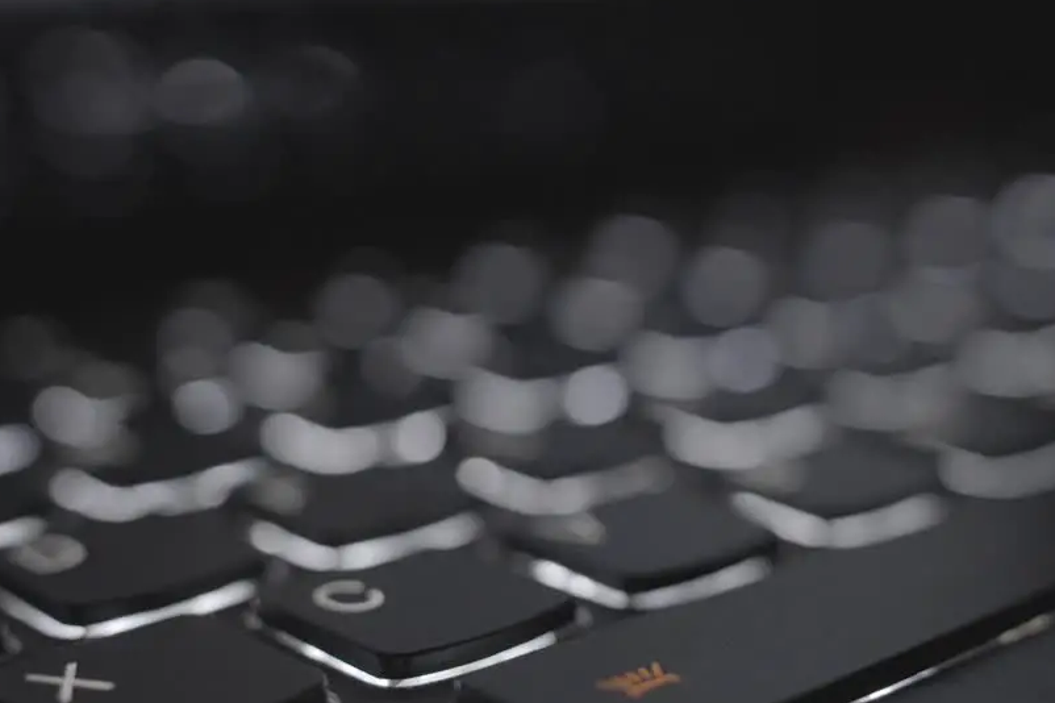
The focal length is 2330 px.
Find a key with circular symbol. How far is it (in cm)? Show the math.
Pixel: (415, 618)
Edges: (263, 620), (574, 614)
Span in pixels = sqrt((574 - 263)^2 + (620 - 614)^2) = 311 px
Physical span ≈ 2.1 cm
Distance from the camera = focal length * physical span / span in pixels = 2330 * 2.1 / 311 = 15.7 cm
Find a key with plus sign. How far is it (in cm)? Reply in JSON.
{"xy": [145, 698], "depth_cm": 14.1}
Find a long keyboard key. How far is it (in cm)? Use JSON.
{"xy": [891, 606], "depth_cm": 15.9}
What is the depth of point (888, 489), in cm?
18.5
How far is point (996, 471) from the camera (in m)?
0.196
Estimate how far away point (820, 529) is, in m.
0.180
